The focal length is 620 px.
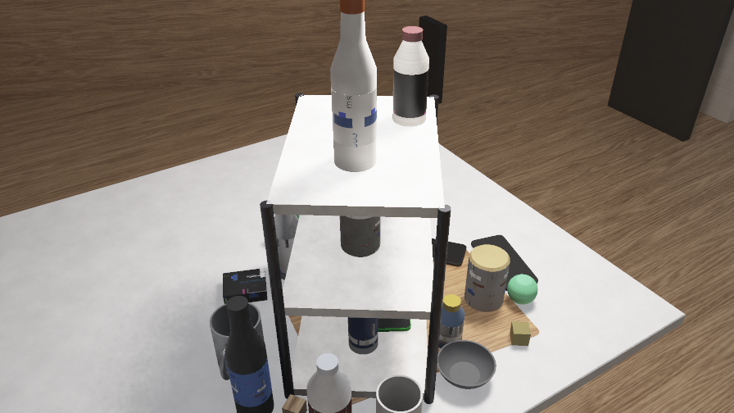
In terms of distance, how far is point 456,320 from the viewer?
3.468 ft

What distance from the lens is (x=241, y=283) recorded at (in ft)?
3.954

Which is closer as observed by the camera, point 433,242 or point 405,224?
point 405,224

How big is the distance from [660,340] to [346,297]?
172.5 centimetres

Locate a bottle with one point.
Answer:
(354, 93)

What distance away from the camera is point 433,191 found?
0.820m

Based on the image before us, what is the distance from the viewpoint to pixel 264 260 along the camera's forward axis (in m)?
1.297

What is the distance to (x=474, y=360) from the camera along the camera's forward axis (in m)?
1.067

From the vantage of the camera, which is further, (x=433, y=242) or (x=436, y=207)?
(x=433, y=242)

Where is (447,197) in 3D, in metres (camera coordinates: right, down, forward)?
(0.192, -0.020, 1.481)

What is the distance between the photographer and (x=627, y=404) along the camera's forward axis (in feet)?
6.576

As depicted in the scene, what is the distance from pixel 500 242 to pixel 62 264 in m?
0.919

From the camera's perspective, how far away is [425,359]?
3.477 ft

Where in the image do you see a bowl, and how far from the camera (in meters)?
(466,364), 1.066 meters

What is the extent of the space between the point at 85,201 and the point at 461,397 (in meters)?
0.994

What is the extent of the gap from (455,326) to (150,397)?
519 millimetres

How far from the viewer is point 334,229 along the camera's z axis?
1.056 m

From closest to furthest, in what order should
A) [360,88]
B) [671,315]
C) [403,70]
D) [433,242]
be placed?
[360,88]
[403,70]
[671,315]
[433,242]

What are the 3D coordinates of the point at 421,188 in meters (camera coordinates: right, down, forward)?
(0.072, -0.023, 0.824)
